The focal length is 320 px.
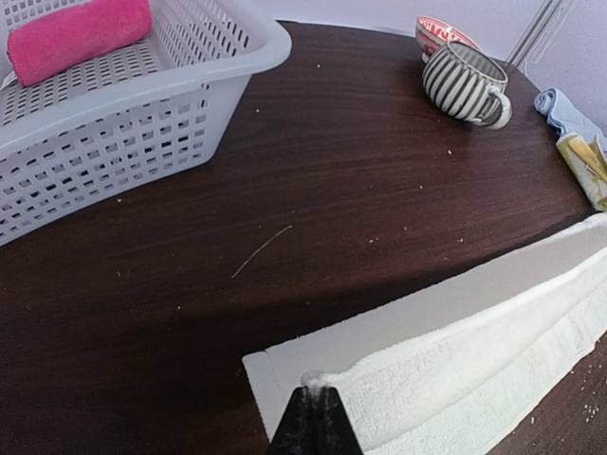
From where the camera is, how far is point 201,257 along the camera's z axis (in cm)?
19.0

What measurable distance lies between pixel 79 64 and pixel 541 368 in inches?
20.67

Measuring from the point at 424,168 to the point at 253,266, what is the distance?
0.187 metres

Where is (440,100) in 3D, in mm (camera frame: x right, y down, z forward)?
(151, -159, 330)

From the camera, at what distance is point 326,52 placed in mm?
364

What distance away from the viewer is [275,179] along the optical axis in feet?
0.766

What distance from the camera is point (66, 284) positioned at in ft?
0.514

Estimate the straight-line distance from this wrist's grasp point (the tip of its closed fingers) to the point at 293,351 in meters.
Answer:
0.081

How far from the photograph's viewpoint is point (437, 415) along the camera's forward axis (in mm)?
161

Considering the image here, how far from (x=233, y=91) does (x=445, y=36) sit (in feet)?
1.485

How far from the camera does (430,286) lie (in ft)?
0.712

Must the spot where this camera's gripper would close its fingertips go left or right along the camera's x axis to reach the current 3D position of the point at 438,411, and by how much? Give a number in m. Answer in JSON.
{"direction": "right", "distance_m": 0.075}

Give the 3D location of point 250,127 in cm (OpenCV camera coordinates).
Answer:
(-5.1, -9.3, 25.7)

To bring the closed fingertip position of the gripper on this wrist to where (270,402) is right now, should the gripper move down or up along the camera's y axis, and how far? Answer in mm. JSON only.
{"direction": "down", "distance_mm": 36}

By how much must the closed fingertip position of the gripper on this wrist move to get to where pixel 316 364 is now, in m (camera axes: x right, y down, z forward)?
(0.002, 0.018, 0.075)

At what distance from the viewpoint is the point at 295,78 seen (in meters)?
0.313

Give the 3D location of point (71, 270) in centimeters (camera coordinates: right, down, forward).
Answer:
(-15.1, 2.1, 16.2)

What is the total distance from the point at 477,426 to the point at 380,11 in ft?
1.915

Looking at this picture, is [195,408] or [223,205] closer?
[195,408]

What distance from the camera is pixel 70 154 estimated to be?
0.408 feet

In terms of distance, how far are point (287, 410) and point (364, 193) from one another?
0.638 feet

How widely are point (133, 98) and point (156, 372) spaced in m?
0.136

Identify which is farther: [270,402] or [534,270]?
[534,270]

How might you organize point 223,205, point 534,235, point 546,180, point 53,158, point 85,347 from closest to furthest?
point 53,158, point 85,347, point 223,205, point 534,235, point 546,180

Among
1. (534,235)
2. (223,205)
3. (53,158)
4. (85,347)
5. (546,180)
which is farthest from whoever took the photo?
(546,180)

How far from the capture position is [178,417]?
0.458ft

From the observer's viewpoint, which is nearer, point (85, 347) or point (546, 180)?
point (85, 347)
